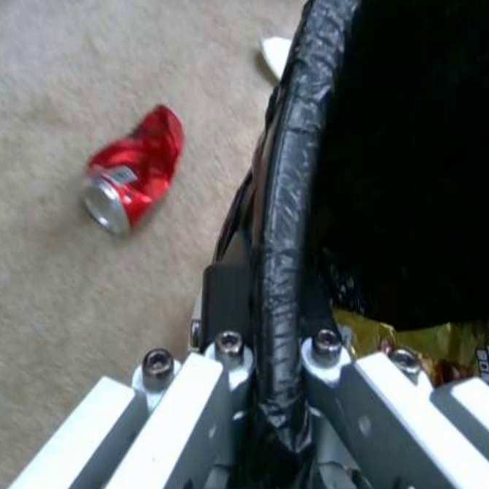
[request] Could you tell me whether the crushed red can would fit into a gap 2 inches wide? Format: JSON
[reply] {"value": false}
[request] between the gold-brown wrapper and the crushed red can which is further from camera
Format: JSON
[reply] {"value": "crushed red can"}
